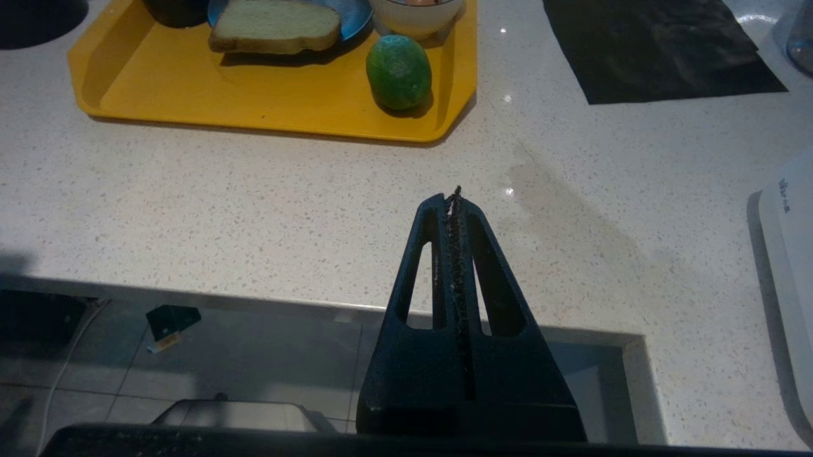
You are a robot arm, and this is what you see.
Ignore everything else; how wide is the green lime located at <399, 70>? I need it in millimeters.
59 mm
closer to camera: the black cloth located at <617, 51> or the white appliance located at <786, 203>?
the white appliance
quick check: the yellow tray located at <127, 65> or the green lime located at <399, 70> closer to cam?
the green lime
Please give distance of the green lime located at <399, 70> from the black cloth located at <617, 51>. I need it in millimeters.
311 mm
